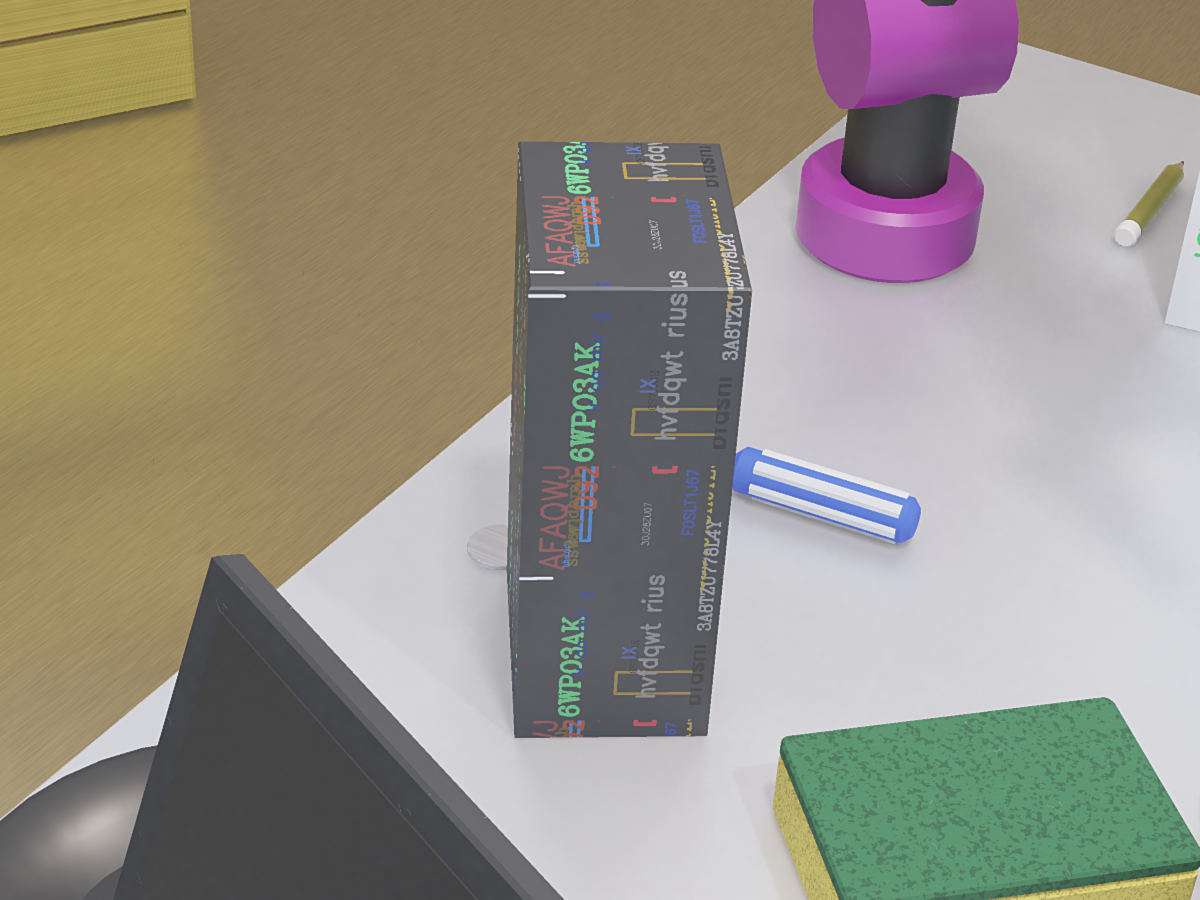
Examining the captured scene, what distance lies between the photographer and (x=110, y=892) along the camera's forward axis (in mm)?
677

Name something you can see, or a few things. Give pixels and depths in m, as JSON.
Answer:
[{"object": "pen", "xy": [1149, 205], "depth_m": 1.035}, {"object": "box", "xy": [621, 434], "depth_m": 0.673}]

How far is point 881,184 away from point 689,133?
1.875m

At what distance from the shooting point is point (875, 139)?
3.170 ft

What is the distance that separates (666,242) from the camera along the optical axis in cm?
66.4

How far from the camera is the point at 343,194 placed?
2668 millimetres

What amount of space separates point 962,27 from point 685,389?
33.3cm

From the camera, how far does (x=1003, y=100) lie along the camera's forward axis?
3.730ft

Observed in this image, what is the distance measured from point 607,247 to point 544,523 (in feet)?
0.295

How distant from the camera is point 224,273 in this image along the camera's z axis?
2.513m

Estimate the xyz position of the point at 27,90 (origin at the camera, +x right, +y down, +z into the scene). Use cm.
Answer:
(-69.3, -43.5, 271.5)

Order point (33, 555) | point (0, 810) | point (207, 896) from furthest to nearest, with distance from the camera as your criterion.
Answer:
point (33, 555)
point (0, 810)
point (207, 896)

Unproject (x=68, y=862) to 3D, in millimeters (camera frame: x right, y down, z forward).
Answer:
(-161, 125, 679)

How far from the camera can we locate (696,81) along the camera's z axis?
2.948 m

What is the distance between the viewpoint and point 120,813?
27.34 inches

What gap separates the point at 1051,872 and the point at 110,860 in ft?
0.932

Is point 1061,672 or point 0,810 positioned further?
point 0,810

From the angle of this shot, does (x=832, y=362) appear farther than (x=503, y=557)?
Yes
